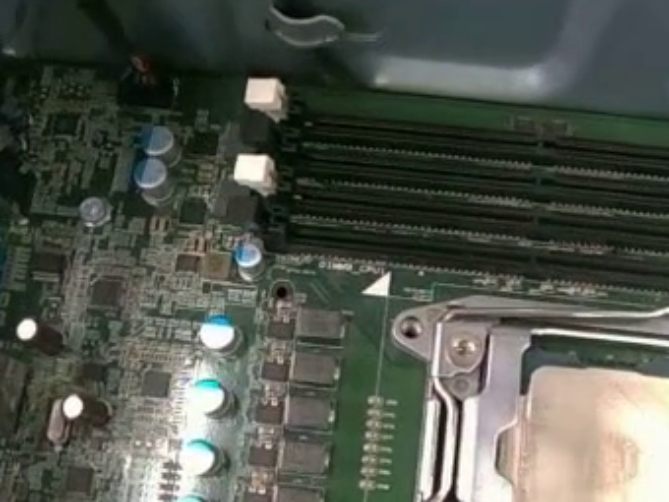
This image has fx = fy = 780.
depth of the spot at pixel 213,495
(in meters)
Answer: 0.175 m
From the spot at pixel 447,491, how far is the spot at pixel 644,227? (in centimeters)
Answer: 8.0 cm
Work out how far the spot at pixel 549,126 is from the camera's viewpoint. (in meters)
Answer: 0.201 m
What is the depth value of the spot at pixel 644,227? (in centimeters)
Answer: 18.9 cm
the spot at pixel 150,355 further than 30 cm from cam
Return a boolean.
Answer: false
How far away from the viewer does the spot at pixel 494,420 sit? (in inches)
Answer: 6.8 in
